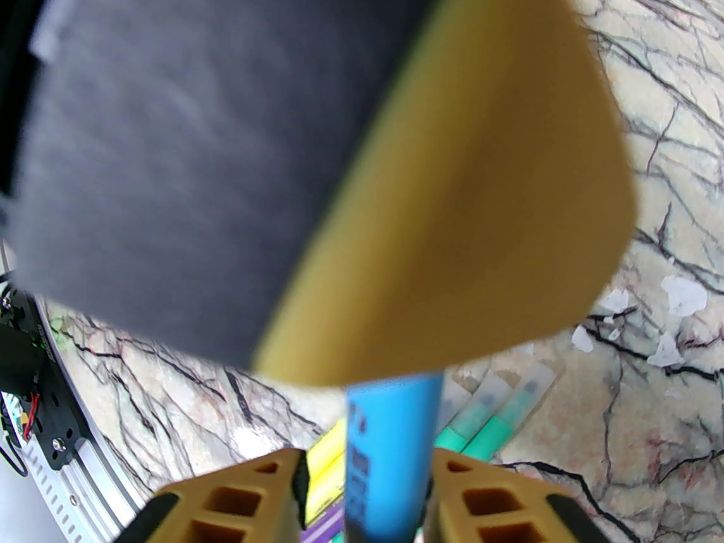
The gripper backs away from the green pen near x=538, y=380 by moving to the left.
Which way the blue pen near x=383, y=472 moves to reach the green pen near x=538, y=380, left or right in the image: right.
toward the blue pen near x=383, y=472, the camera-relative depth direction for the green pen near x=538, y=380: closer
